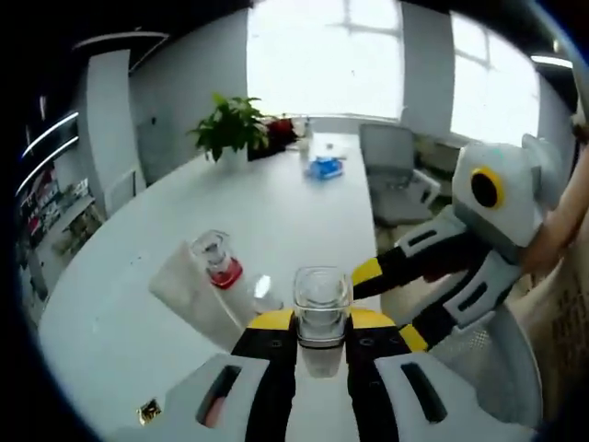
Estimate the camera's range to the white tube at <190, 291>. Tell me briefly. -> Approximately 0.5 feet.
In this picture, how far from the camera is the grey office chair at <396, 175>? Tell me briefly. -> Somewhere near 4.5 feet.
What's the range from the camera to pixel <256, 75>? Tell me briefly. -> Around 5.2 feet.
